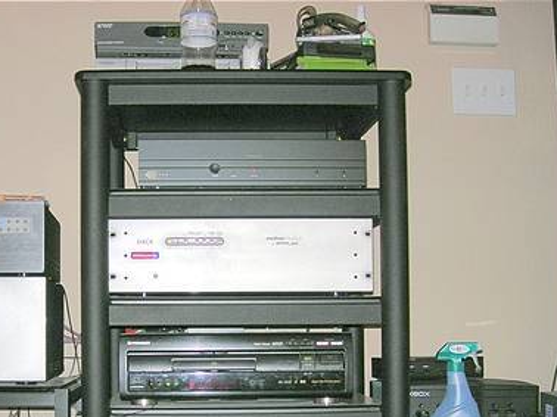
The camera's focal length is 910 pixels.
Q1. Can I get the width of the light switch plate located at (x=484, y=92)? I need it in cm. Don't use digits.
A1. Fifteen centimetres

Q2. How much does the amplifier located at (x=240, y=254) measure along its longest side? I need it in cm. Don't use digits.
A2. Fifty centimetres

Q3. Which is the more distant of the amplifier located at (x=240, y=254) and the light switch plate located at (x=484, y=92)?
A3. The light switch plate

